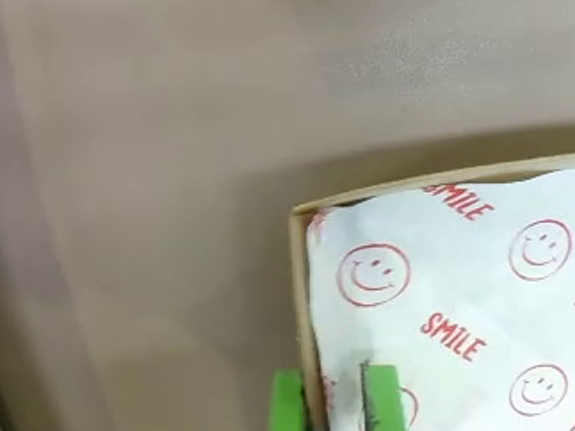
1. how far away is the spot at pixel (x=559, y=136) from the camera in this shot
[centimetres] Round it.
15 centimetres
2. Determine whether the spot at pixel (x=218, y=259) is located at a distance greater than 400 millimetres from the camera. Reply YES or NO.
NO
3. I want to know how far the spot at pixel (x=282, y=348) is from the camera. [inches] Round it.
7 inches
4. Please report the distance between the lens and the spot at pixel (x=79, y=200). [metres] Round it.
0.16 metres
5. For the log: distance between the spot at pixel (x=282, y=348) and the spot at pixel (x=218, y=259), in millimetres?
30 millimetres
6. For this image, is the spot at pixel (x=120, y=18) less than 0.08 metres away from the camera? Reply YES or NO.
NO
